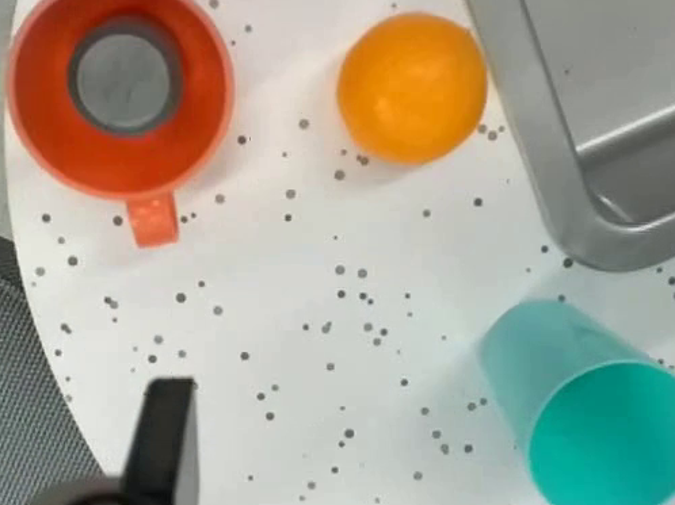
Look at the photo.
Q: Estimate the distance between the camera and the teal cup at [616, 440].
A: 10.9 in
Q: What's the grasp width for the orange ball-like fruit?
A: 1.6 in
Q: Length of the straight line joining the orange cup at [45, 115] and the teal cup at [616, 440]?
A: 7.0 in
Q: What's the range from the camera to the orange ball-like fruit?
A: 10.4 in
